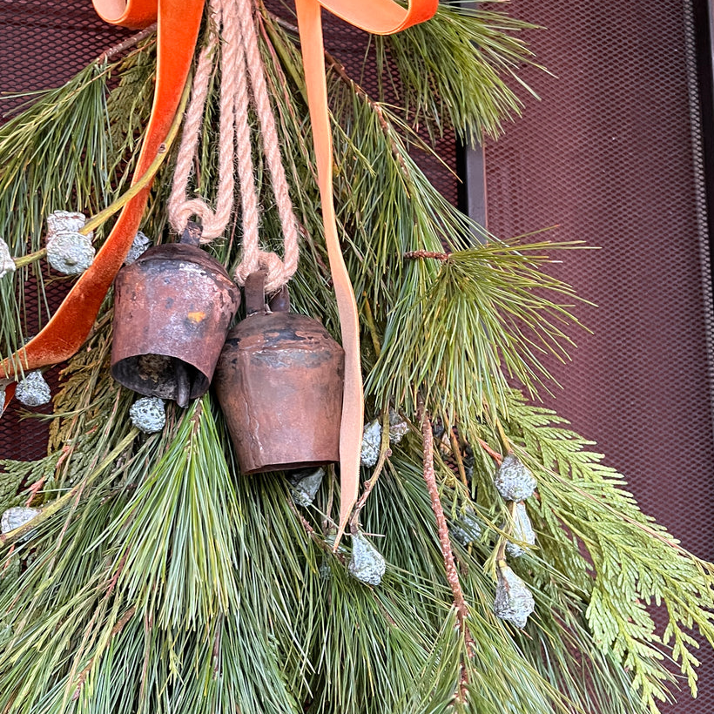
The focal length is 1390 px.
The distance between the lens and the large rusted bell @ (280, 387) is 72.6 cm.
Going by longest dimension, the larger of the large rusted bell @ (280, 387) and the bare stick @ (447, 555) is the bare stick.
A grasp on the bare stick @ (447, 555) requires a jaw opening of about 0.6 cm.
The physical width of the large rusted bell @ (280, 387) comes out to 6.8 cm.
